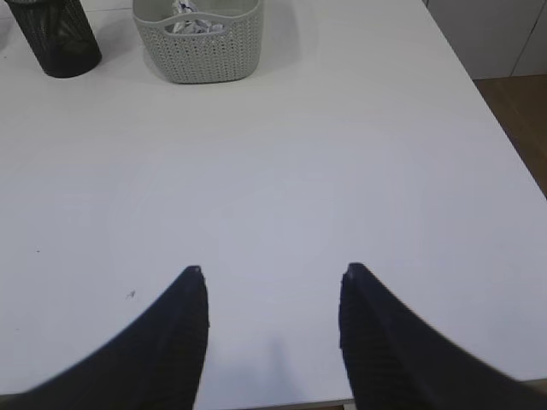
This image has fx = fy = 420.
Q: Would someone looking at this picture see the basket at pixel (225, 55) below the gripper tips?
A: No.
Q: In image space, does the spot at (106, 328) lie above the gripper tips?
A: No.
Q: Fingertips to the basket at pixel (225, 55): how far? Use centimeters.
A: 42.6 cm.
